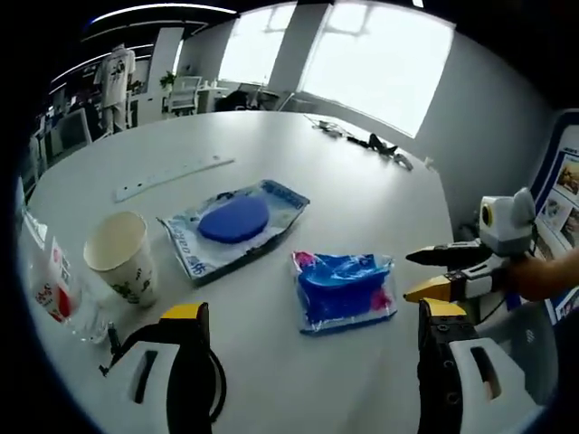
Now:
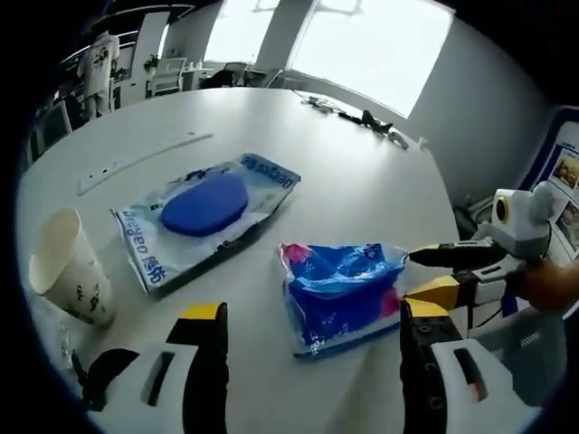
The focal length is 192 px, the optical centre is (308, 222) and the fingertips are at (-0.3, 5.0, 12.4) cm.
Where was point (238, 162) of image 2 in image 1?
[258, 187]
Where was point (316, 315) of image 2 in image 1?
[318, 302]
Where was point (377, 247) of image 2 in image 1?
[370, 257]
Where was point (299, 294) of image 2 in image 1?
[306, 284]
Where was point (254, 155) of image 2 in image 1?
[272, 181]
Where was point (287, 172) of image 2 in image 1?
[299, 196]
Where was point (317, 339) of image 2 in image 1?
[319, 320]
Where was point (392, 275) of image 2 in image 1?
[379, 277]
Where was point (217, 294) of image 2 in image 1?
[244, 286]
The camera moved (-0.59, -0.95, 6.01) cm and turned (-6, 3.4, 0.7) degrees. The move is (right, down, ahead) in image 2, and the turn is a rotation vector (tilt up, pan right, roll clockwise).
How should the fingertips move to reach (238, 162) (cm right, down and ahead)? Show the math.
Same point in image 1: (258, 187)
Lens distortion: small
With the camera's turn undone = (258, 187) rotated by (6, -3.4, -0.7) degrees = (244, 166)
Disparity in x = 244 - 238 = 6 px, too small to triangulate
Depth by eye ≈ 25.2 cm
Right of the camera ≈ -10.0 cm
Down from the camera ≈ -8.7 cm
Offset = (right, down, depth) - fingertips = (-10.0, -8.7, 25.2) - (-0.3, 5.0, 12.4) = (-9.7, -13.7, 12.8) cm
Between the fingers? no
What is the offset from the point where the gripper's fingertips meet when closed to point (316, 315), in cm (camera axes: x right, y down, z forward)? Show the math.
Same point in image 1: (318, 302)
Lens distortion: small
With the camera's turn undone = (318, 302) rotated by (6, -3.4, -0.7) degrees = (307, 279)
Disparity in y = 279 - 315 = -36 px
Pixels from centre = 279 - 222 = 57 px
Depth = (focal length * move down - pixels from centre * move ahead) / disparity = (192 * (-0.95) - 57 * 6.01) / (-36) = (-182.4 - 342.57) / (-36) = -524.97 / (-36) = 14.6 cm
Right of the camera ≈ 0.7 cm
Down from the camera ≈ 7.6 cm
Offset = (right, down, depth) - fingertips = (0.7, 7.6, 14.6) - (-0.3, 5.0, 12.4) = (1.0, 2.6, 2.2) cm
Between the fingers? no
